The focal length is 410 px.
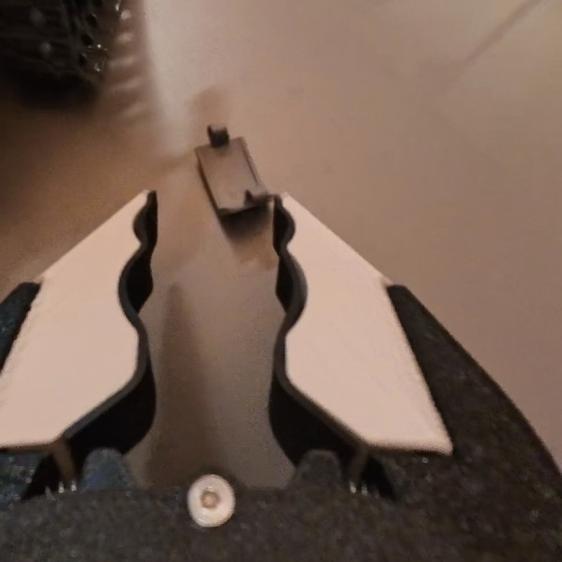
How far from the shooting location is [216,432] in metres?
0.163

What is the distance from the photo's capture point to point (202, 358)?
16.8 cm

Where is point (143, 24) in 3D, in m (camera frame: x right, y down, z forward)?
(-0.072, -0.133, 0.192)

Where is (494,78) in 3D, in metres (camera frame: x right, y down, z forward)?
(0.103, -0.102, 0.216)

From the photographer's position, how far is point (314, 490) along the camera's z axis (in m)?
0.061

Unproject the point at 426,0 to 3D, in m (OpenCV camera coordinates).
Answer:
(0.075, -0.151, 0.220)

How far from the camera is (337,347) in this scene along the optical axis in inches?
3.25

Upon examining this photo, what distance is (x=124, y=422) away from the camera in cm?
6.8

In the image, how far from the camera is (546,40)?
225 mm

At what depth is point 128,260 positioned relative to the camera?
0.313 feet

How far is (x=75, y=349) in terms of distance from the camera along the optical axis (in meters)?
0.074

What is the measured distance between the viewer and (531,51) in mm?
222

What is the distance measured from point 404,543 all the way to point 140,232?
86 millimetres
